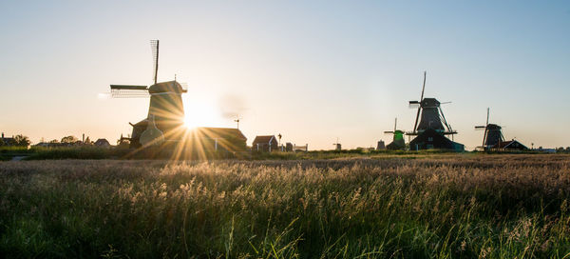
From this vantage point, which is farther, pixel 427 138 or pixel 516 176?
pixel 427 138

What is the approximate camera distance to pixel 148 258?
97.4 inches

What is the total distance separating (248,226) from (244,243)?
0.33m

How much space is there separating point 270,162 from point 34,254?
1239 centimetres

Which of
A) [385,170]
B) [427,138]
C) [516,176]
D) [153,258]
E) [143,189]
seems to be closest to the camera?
[153,258]

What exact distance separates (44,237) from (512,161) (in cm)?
1758

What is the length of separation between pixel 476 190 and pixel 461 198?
933mm

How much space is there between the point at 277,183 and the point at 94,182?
11.9ft

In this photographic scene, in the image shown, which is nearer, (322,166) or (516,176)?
(516,176)

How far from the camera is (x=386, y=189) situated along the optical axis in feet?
17.6

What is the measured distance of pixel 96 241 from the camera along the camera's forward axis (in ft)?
8.82

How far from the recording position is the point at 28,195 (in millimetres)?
4449

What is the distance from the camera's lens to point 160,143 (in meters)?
35.1

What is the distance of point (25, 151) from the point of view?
26.8 m

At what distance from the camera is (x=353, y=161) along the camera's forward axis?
14.7m

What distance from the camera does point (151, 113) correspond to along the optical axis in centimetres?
3700

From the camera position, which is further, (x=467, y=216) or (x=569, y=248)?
(x=467, y=216)

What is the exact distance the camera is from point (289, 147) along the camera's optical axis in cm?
6569

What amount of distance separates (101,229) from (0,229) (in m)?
1.14

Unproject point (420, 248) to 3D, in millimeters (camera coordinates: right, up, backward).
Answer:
(1202, -1050, -2771)

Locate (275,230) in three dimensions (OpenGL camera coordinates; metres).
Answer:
(-0.09, -0.99, -3.05)

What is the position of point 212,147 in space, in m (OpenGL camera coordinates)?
(-11.12, -2.69, -47.78)

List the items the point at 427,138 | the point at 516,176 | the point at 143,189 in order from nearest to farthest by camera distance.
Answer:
1. the point at 143,189
2. the point at 516,176
3. the point at 427,138
